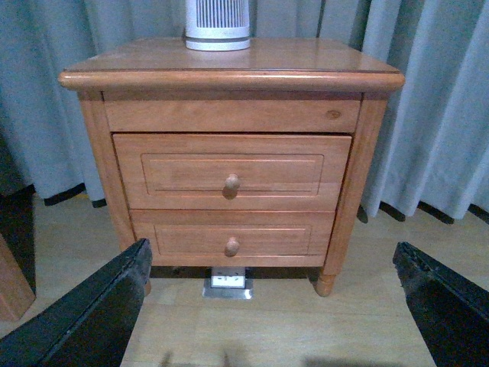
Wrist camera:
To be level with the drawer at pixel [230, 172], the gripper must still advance 0.360 m.
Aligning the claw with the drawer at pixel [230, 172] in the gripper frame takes 0.030 m left and 0.154 m down.
